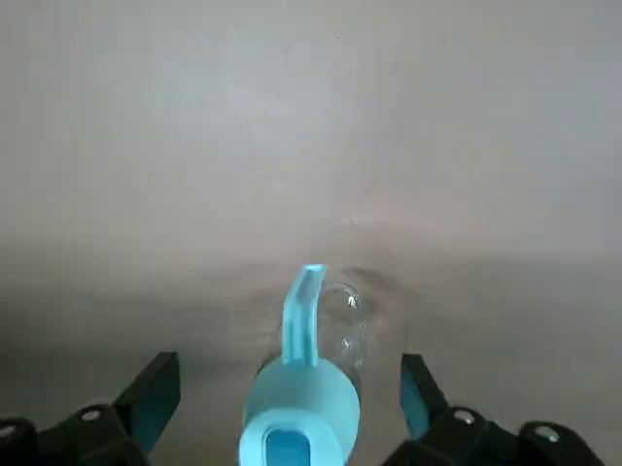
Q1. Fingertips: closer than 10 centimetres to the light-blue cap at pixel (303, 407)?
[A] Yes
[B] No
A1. [A] Yes

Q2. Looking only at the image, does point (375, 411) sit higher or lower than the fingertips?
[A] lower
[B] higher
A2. [A] lower

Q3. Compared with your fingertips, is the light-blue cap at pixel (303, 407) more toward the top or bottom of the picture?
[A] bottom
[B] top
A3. [A] bottom

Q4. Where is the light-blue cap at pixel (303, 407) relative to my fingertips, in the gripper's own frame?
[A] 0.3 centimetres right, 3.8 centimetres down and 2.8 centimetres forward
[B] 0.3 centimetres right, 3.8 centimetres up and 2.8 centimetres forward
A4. [A] 0.3 centimetres right, 3.8 centimetres down and 2.8 centimetres forward

